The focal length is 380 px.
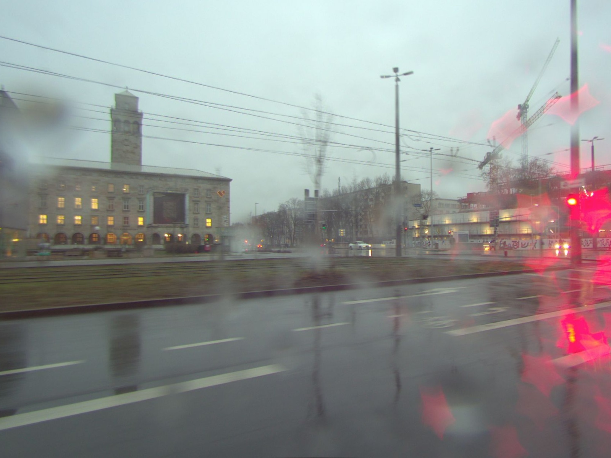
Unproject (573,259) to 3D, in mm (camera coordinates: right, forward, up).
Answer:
(13953, 19063, -1540)

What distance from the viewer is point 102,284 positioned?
10390 millimetres

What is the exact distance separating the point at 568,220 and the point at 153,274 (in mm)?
20034

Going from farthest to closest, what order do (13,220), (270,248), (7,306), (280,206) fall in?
1. (270,248)
2. (280,206)
3. (13,220)
4. (7,306)

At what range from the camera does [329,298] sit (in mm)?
12091

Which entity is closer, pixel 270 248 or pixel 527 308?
pixel 527 308

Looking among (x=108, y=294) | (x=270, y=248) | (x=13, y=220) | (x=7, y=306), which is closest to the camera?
(x=7, y=306)

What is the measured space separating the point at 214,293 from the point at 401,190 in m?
22.3

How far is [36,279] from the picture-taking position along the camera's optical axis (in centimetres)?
1116

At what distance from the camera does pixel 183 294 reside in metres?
8.67

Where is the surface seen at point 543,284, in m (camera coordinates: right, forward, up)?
(12.83, 19.74, -2.87)

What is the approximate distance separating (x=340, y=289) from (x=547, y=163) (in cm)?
1614

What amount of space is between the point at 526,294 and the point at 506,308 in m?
2.12

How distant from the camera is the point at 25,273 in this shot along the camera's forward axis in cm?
1339

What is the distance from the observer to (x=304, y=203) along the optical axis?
47.4 metres

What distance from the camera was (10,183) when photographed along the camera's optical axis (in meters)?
34.4

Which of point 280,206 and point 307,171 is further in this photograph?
point 280,206

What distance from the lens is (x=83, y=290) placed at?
9365mm

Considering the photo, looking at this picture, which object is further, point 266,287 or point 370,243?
point 370,243

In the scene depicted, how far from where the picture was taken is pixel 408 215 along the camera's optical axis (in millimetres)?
28346

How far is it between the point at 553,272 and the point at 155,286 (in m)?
19.7

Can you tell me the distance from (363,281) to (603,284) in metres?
5.60

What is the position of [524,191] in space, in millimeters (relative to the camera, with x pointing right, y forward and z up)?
(12156, 20434, 1985)
